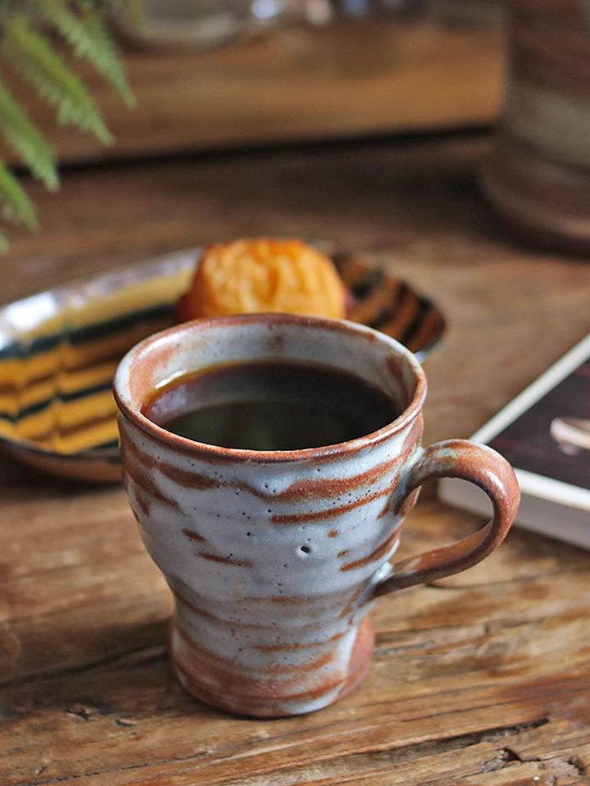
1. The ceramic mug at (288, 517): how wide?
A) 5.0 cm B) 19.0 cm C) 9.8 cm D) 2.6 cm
C) 9.8 cm
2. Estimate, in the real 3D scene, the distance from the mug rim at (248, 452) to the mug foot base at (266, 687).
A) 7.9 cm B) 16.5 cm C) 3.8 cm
A) 7.9 cm
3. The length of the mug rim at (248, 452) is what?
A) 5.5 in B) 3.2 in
B) 3.2 in
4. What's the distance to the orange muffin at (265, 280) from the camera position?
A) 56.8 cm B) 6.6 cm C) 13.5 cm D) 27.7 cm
A) 56.8 cm
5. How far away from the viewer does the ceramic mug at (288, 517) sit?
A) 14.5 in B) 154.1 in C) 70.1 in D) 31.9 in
A) 14.5 in
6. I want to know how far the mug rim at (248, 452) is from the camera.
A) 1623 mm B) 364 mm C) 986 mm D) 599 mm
B) 364 mm
